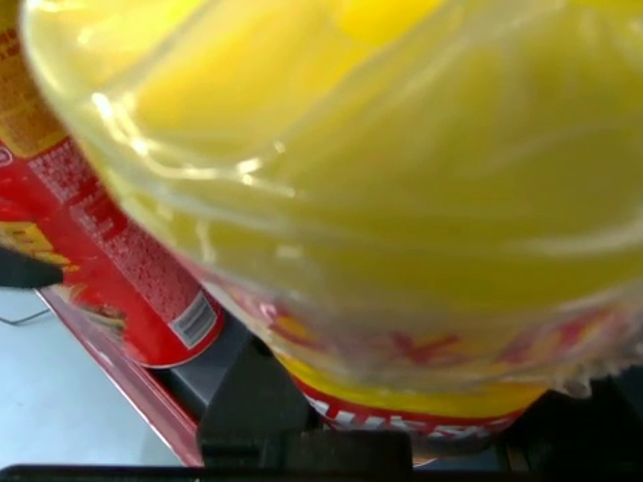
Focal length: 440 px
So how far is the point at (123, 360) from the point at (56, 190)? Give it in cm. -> 15.3 centimetres
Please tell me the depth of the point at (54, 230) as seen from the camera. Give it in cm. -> 16.5 centimetres
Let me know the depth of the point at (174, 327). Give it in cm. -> 23.1 centimetres
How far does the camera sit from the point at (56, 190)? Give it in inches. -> 6.2 inches
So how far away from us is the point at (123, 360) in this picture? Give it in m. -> 0.277 metres
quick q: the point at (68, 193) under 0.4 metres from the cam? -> Yes
